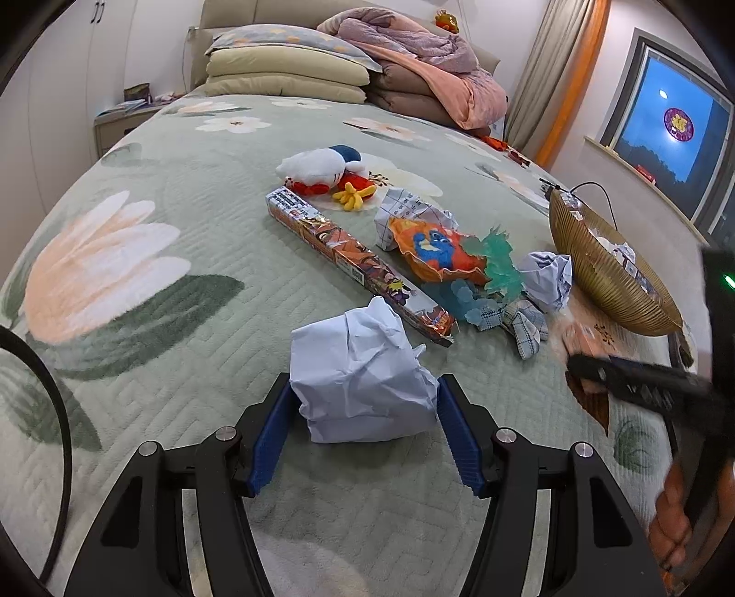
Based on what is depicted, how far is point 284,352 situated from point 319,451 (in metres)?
0.05

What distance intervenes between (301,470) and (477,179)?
502 mm

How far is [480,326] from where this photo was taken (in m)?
0.17

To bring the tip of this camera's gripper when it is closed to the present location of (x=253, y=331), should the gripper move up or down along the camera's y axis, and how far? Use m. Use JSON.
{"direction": "up", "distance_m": 0.022}

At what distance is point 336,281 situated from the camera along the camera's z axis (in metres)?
0.17

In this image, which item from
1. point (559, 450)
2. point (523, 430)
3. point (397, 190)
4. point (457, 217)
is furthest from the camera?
point (457, 217)

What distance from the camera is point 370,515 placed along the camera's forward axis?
0.292 ft

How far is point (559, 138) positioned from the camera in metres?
1.44

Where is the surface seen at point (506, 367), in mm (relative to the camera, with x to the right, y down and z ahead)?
(89, 38, 159)

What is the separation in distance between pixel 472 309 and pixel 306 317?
0.10 metres

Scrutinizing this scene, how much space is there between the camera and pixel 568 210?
235 millimetres

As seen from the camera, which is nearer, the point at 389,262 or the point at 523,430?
the point at 523,430

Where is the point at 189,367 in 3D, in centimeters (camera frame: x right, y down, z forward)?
(-8.0, 2.8, 11.0)

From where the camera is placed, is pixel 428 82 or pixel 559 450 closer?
pixel 559 450

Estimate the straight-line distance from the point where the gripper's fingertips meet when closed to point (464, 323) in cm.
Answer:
8.2

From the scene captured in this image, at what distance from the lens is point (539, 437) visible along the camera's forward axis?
0.13m

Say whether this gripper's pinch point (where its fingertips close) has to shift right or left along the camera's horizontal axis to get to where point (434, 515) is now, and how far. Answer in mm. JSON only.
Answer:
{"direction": "right", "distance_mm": 30}

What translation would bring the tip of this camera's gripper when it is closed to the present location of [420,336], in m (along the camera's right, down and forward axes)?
(0.032, -0.018, 0.026)

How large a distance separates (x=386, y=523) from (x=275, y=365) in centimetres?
8.5

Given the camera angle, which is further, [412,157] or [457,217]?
[412,157]

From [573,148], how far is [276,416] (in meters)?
2.37

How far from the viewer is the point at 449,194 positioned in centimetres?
33.3

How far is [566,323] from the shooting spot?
21.2 centimetres

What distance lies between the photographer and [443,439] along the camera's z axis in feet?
0.39

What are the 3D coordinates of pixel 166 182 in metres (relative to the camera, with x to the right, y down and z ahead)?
(-0.195, -0.122, 0.208)

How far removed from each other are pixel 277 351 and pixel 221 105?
2.348 feet

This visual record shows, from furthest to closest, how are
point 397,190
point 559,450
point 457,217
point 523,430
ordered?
point 457,217 → point 397,190 → point 523,430 → point 559,450
